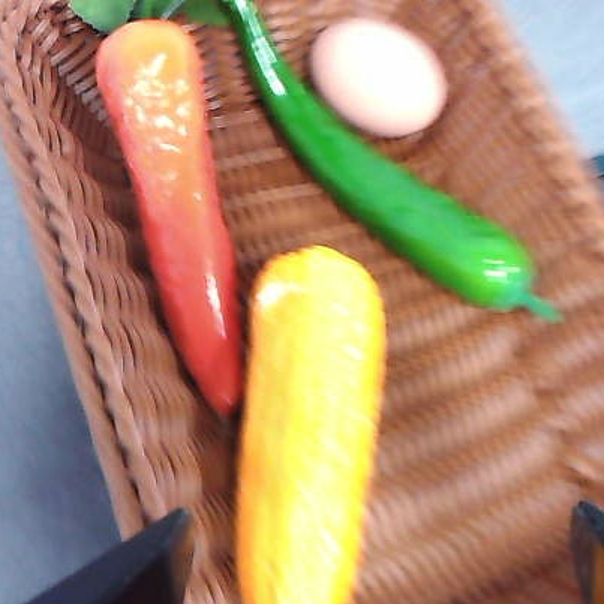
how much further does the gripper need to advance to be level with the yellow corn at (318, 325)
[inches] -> ~4.5 in
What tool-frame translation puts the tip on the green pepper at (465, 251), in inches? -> right by 1.2 in; up by 0.7 in; forward by 6.3 in
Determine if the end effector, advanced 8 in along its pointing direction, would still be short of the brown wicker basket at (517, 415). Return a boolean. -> false
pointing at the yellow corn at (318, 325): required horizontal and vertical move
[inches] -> left by 0.9 in; up by 0.0 in
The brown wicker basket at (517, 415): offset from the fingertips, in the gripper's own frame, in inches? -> right by 2.1 in; down by 2.0 in; forward by 6.0 in
